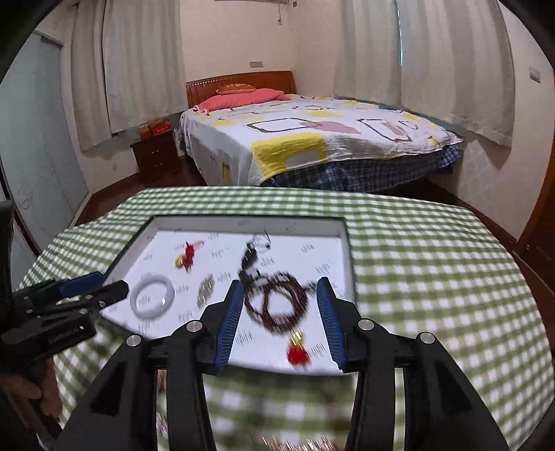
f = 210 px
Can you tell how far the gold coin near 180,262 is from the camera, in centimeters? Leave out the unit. 28.5
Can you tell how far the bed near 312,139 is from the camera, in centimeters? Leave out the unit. 53.3
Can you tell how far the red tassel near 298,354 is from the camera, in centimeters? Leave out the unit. 17.7
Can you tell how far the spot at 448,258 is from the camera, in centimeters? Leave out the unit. 25.0
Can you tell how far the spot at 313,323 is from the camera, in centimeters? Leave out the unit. 20.4
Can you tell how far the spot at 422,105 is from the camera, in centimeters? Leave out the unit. 105.3
